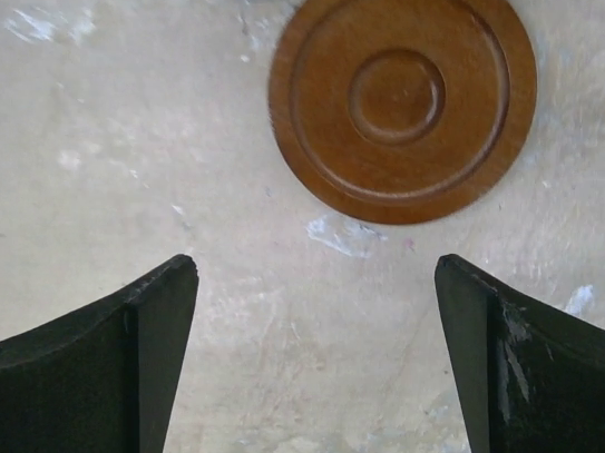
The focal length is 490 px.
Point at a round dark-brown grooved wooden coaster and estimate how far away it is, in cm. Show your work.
Position in the image: (401, 77)
Edges: (269, 89), (535, 89)
Size in the image = 535 - 269 = 266 px
Physical size: about 10.8 cm
Distance = focal length * physical size / size in the image = 490 * 10.8 / 266 = 19.9 cm
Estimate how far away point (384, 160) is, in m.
0.21
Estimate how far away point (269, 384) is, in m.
0.25
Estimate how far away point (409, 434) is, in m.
0.25
